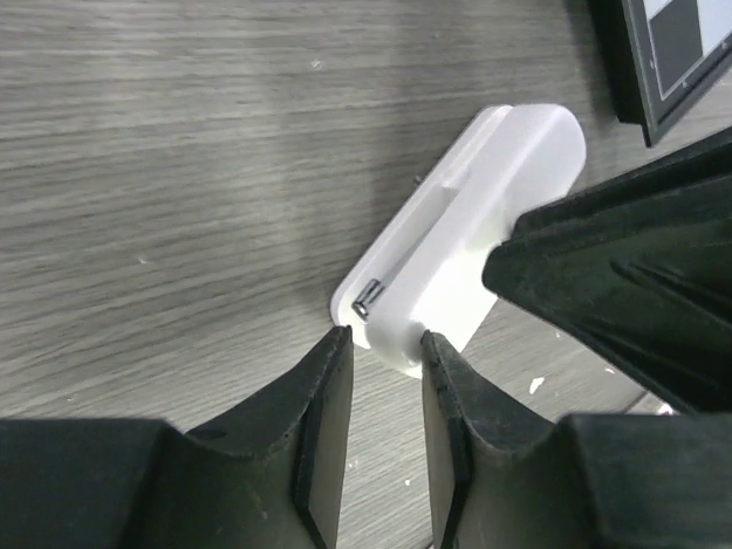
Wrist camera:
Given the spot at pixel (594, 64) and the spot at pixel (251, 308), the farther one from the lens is the spot at pixel (594, 64).
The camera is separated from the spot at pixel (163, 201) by 14.3 cm.
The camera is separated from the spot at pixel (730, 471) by 3.0 cm.
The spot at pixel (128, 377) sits 14.9 cm from the camera.
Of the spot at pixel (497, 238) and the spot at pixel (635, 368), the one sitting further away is the spot at pixel (497, 238).
